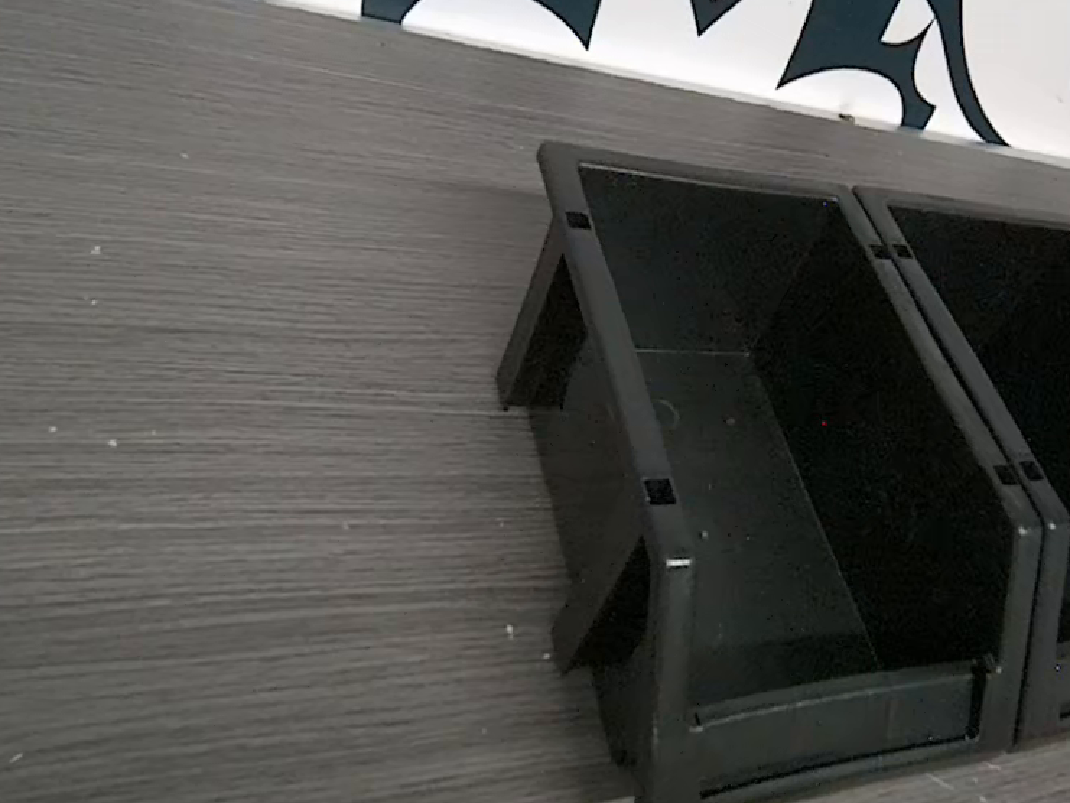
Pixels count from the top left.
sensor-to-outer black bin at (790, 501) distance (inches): 13.9
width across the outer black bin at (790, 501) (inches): 5.2
